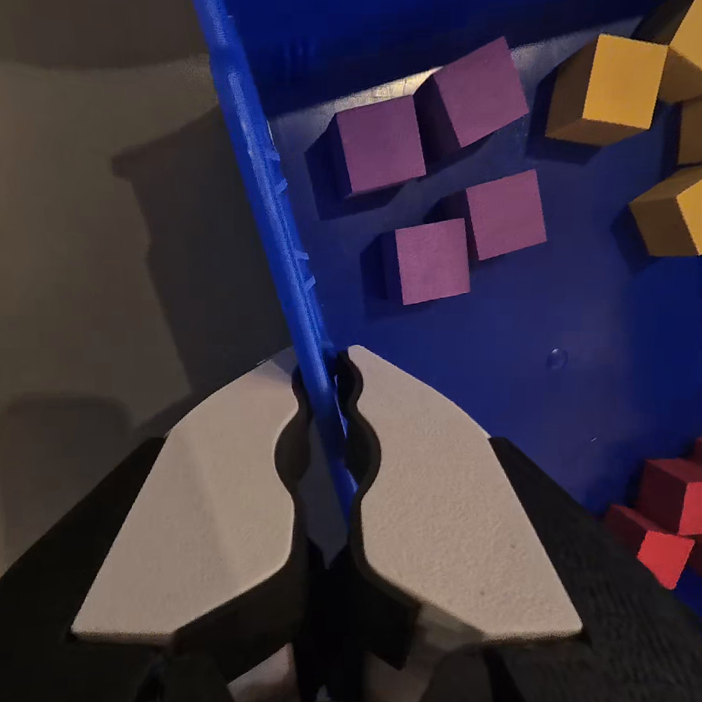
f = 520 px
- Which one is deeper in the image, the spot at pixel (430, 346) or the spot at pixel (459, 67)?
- The spot at pixel (430, 346).
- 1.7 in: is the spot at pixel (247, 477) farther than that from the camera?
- Yes.
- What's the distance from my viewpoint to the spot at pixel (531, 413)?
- 9.0 in.
